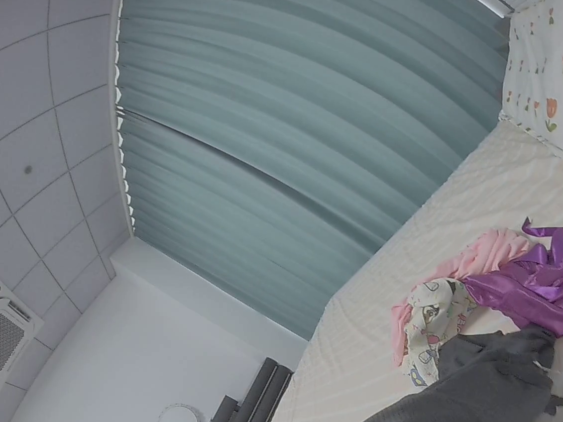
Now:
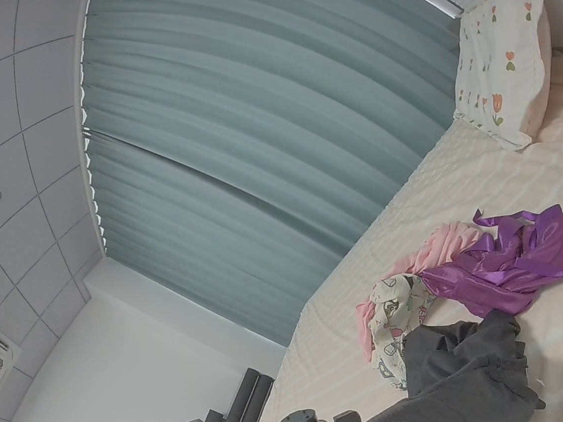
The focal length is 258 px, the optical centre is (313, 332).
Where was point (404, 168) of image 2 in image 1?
[443, 168]
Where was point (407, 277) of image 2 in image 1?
[450, 282]
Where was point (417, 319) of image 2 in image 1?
[455, 327]
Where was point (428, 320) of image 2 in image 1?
[466, 329]
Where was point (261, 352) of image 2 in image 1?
[281, 343]
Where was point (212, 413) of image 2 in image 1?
[227, 399]
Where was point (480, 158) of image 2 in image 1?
[528, 163]
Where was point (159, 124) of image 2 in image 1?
[193, 107]
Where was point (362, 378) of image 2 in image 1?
[389, 382]
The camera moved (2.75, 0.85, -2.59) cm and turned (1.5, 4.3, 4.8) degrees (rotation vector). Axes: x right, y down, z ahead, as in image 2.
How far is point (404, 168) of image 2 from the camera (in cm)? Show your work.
Match in image 1: (443, 168)
Lens distortion: too large to triangulate
Depth ≈ 133.2 cm
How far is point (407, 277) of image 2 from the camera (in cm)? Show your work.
Match in image 1: (450, 282)
Lens distortion: too large to triangulate
Depth ≈ 49.6 cm
